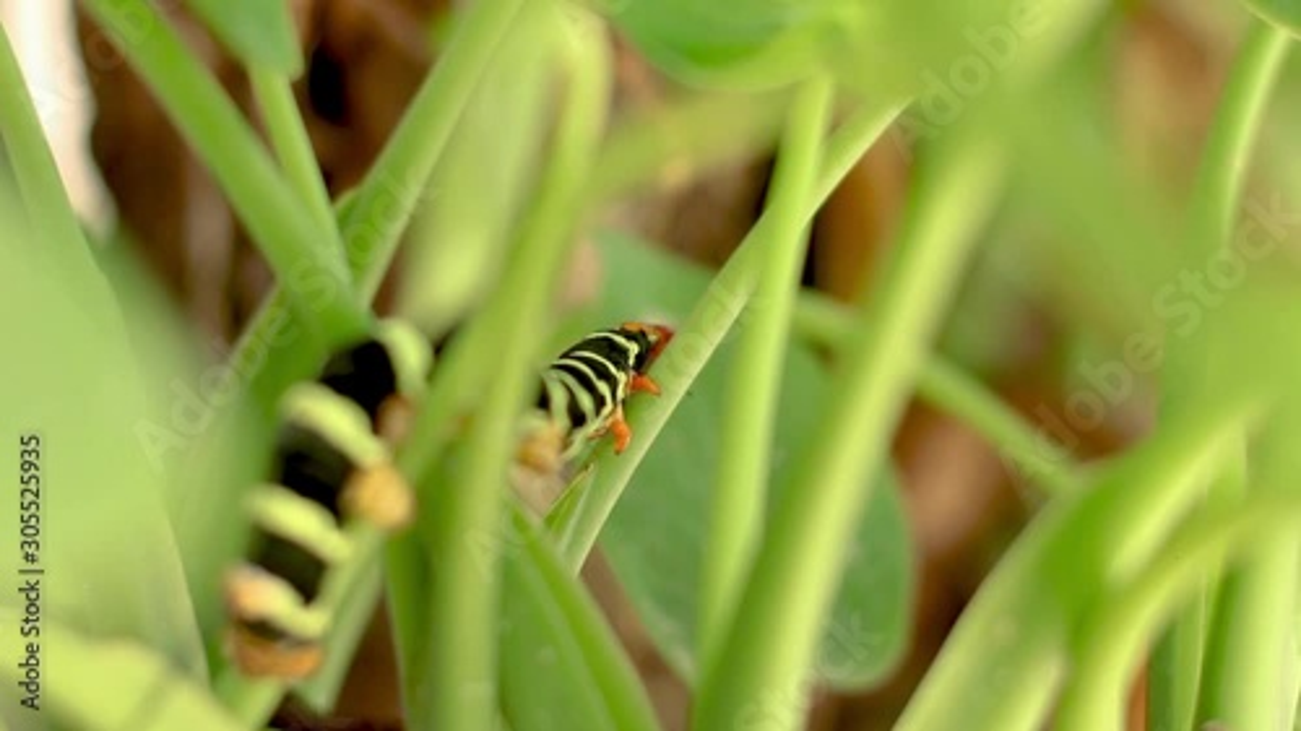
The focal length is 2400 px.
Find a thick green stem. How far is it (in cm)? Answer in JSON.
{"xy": [493, 430], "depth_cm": 28.2}
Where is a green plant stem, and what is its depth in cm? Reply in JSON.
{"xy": [761, 375], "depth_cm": 32.0}
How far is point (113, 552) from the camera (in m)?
0.28
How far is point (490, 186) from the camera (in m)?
0.41
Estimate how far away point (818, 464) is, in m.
0.27
